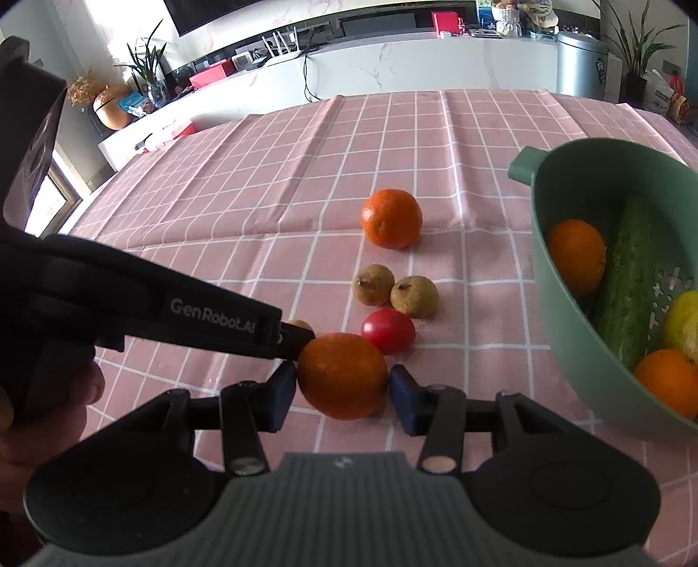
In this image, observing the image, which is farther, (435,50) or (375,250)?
(435,50)

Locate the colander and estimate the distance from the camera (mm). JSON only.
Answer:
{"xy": [562, 305], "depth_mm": 100}

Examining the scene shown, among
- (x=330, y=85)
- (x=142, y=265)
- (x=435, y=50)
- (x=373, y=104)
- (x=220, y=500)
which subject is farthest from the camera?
(x=330, y=85)

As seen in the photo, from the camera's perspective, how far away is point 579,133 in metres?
0.282

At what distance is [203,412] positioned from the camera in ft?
0.270

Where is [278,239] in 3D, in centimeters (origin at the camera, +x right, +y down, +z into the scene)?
(-5.7, -4.7, 27.4)

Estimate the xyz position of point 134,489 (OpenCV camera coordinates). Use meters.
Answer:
(-0.038, 0.036, 0.042)

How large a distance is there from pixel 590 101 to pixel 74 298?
2.027ft

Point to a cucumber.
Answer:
(628,287)

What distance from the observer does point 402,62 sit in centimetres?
125.0

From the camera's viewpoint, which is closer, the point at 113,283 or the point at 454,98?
the point at 113,283

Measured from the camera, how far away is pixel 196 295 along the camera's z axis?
7.9cm

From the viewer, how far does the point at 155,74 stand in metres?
1.520

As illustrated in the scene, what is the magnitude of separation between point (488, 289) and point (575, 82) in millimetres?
1459

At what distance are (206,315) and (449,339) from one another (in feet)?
0.467

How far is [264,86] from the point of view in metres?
1.439

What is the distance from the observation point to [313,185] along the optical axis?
31.2 cm

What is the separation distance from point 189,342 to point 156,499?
0.045 m

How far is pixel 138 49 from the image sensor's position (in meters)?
1.331
